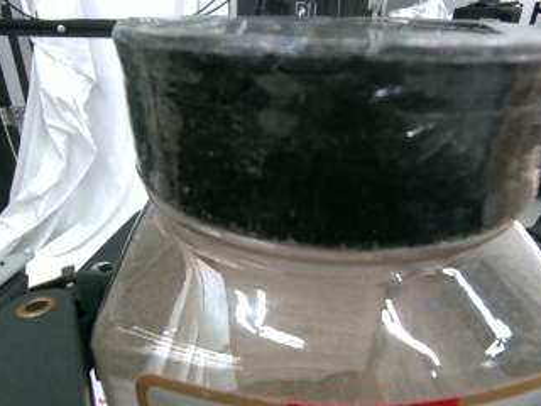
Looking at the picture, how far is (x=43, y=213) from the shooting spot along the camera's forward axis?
5.271 feet

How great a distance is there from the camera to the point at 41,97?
4.831ft

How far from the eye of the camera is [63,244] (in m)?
1.677

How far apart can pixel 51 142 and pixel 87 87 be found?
281mm

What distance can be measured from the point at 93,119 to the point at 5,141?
360 millimetres

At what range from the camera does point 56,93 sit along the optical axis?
4.876 feet

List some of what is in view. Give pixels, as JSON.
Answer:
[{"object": "jar", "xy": [338, 330]}]

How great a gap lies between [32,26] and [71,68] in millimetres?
630

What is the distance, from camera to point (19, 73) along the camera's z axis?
1.478m

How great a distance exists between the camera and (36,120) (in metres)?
1.497

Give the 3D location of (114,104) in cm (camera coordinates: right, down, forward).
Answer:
(-71.4, -45.2, 168.0)

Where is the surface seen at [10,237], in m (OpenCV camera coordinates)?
(-1.106, 0.148, 1.565)

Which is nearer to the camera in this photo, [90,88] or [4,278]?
[4,278]

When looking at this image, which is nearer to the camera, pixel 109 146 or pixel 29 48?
pixel 29 48

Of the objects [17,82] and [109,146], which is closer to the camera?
[17,82]

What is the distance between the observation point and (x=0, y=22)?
0.899 meters

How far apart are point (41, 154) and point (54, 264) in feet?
1.545

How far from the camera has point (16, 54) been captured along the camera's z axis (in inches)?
57.18
